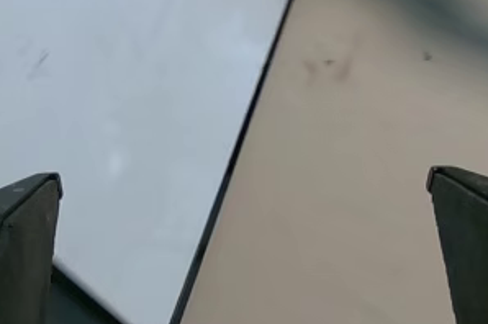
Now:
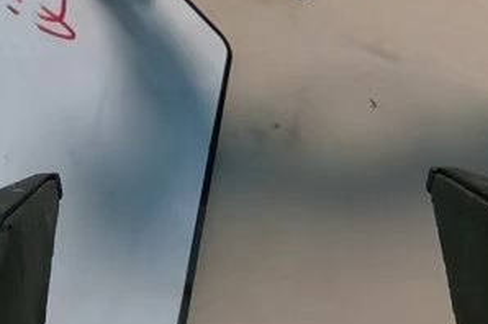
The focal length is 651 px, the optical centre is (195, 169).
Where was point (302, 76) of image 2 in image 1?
[360, 20]
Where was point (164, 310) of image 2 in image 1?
[198, 200]
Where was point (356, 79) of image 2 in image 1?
[413, 31]
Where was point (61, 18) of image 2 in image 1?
out of view
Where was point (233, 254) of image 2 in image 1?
[269, 166]
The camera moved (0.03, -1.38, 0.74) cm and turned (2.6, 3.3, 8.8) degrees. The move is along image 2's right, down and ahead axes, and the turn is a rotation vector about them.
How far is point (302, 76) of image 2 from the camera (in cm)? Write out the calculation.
Match in image 1: (360, 20)
Lens distortion: small
Corrected for the turn = (360, 20) rotated by (-2.6, -3.3, -8.8) degrees = (298, 32)
Shift in y = 32 - 76 = -44 px
Pixels from centre = 32 - 169 = -137 px
Depth = (focal length × move down - pixels from centre × move ahead) / shift = (651 × (-1.38) - (-137) × 0.74) / (-44) = (-898.38 - (-101.38)) / (-44) = -797 / (-44) = 18.1 cm
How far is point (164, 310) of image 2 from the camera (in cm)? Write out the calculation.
Match in image 1: (198, 200)
Lens distortion: small
Corrected for the turn = (198, 200) rotated by (-2.6, -3.3, -8.8) degrees = (168, 232)
Shift in y = 232 - 310 = -78 px
Pixels from centre = 232 - 169 = 63 px
Depth = (focal length × move down - pixels from centre × move ahead) / shift = (651 × (-1.38) - 63 × 0.74) / (-78) = (-898.38 - 46.62) / (-78) = -945 / (-78) = 12.1 cm
